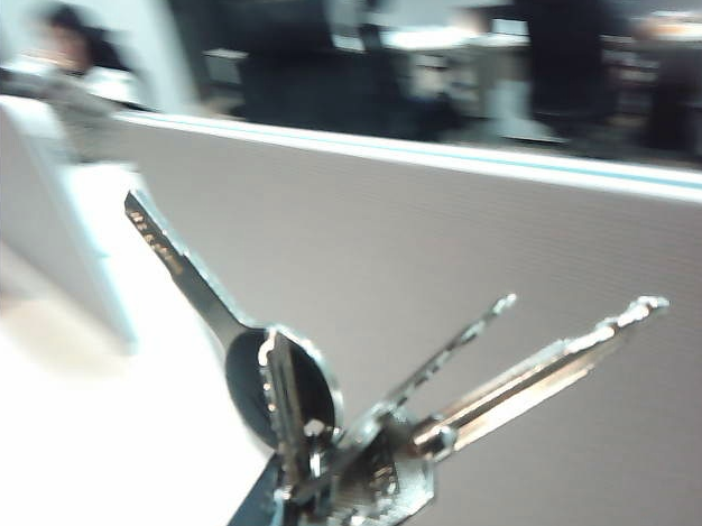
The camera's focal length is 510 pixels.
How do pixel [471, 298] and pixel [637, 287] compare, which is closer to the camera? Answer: Pixel [637, 287].
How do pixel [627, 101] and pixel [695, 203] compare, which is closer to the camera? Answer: Pixel [695, 203].
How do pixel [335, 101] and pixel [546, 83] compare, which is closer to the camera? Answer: Pixel [335, 101].
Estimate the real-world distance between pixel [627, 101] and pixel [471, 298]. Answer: 98.1 inches.
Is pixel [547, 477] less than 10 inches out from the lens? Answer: Yes.
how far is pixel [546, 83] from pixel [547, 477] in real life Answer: 99.1 inches.
